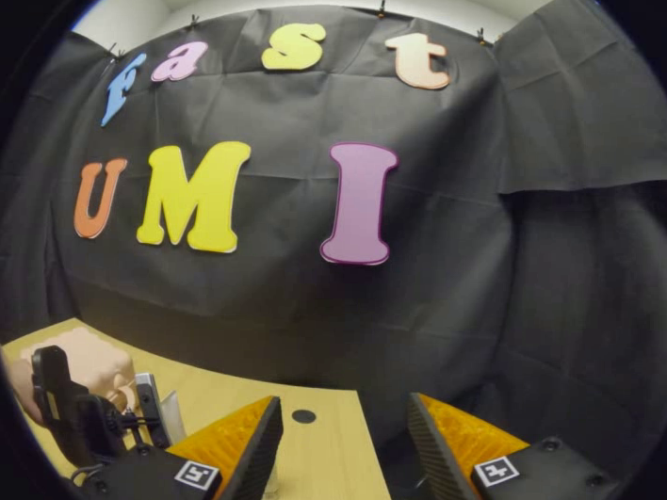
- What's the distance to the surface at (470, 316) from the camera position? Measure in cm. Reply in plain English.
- Looking through the camera, the surface at (470, 316) is about 77.1cm away.
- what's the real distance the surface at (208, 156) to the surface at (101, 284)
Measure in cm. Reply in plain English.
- Measured in 3D, the distance from the surface at (208, 156) to the surface at (101, 284) is 53.6cm.
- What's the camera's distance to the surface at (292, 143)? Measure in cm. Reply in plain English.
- The camera sees the surface at (292, 143) at a depth of 75.4cm.
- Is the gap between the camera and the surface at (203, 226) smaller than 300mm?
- nope
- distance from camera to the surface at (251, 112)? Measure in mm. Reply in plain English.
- The depth of the surface at (251, 112) is 752mm.
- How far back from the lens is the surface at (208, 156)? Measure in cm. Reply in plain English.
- The camera sees the surface at (208, 156) at a depth of 75.0cm.
